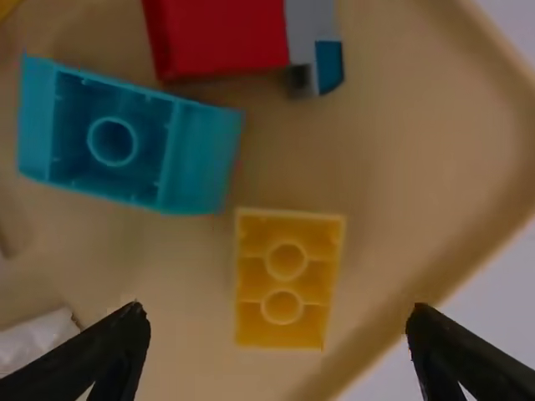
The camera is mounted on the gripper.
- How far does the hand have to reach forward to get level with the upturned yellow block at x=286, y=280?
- Approximately 10 mm.
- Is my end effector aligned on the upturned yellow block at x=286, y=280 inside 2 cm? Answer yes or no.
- Yes
